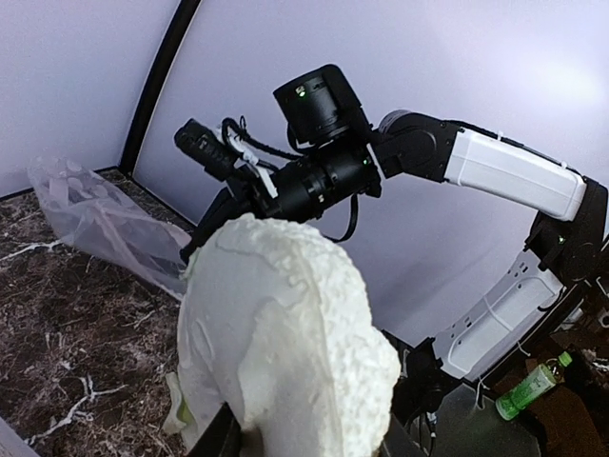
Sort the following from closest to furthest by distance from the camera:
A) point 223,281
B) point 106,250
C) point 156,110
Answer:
1. point 223,281
2. point 106,250
3. point 156,110

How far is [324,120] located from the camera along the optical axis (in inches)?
11.22

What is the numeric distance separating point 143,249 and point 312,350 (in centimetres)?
50.0

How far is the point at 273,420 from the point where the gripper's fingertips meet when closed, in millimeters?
34

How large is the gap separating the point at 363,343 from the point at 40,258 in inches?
19.68

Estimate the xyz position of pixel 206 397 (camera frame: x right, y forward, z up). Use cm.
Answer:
(-2.6, 8.5, -4.9)

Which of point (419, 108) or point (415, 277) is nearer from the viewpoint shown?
point (419, 108)

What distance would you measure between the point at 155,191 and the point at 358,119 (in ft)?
2.027

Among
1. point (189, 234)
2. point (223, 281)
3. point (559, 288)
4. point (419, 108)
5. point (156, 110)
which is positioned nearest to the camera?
point (223, 281)

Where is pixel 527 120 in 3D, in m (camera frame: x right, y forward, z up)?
(0.420, 0.467, 0.198)

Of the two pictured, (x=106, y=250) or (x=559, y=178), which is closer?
(x=559, y=178)

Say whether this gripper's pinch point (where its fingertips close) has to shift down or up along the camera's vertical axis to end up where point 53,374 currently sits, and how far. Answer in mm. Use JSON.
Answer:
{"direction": "down", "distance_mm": 108}

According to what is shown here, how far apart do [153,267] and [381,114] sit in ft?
1.541

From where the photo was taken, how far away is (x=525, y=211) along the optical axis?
51.8 cm

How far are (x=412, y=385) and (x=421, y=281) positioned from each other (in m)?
0.259

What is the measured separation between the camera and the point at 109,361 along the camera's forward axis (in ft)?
1.078

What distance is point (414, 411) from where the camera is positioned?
16.06 inches

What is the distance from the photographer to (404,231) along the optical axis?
60.7 cm

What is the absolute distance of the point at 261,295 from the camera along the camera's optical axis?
7.1cm

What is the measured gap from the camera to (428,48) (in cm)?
48.5

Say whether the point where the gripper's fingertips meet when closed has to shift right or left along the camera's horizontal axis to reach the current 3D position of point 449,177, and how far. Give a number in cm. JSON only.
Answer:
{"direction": "right", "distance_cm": 14.5}

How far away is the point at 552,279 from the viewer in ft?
1.012

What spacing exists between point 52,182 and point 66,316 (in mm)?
256

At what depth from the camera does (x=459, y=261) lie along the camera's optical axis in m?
0.589

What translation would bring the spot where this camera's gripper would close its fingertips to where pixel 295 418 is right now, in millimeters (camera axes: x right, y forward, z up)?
(-3, -34, 16)

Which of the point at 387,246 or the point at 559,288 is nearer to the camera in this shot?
the point at 559,288

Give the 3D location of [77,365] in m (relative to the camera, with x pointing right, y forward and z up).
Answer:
(-0.255, 0.299, -0.158)
